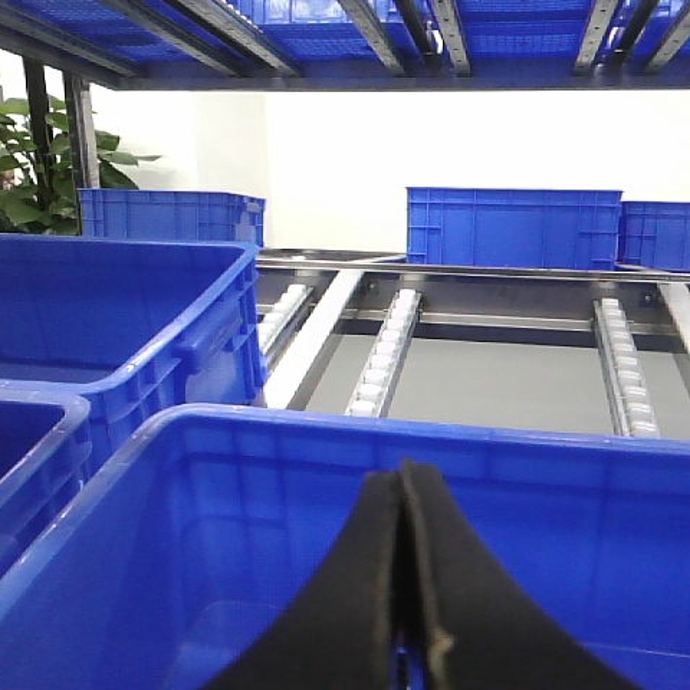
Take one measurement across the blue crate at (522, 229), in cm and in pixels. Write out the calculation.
Physical span ≈ 38.5 cm
Edges: (409, 225), (617, 230)
Apparent span = √((617 − 409)² + (230 − 225)²) = 208 px
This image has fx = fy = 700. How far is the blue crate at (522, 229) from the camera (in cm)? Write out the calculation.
Depth = focal length × physical span ÷ apparent span = 700 × 38.5 ÷ 208 = 129.6 cm
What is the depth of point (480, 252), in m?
1.341
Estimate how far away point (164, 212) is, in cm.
172.7
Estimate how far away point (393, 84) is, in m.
1.776
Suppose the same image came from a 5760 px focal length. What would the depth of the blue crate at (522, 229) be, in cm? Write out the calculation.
Depth = focal length × physical span ÷ apparent span = 5760 × 38.5 ÷ 208 = 1066.2 cm
